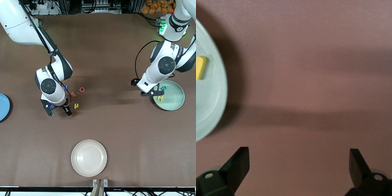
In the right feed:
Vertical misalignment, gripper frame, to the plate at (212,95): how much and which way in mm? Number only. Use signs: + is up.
53
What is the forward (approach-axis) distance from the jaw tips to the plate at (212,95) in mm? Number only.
62
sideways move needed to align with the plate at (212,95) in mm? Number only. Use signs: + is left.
118
